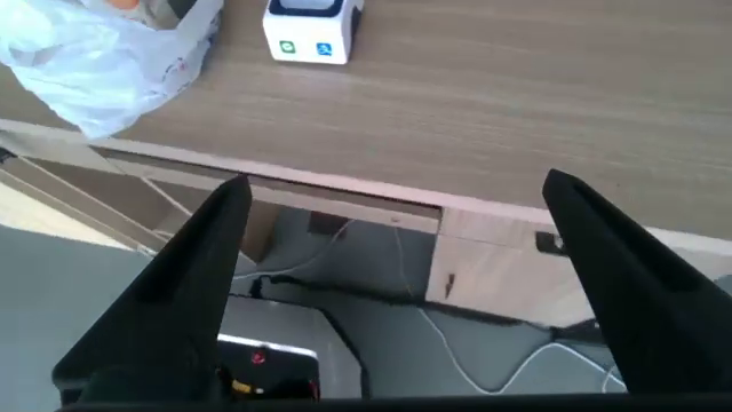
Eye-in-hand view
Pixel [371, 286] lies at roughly 1009 millimetres from the camera.
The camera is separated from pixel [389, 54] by 468 millimetres.
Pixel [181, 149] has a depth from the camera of 422 millimetres.
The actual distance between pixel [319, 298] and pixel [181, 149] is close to 668 millimetres.
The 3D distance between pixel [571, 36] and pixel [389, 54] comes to 228 millimetres.
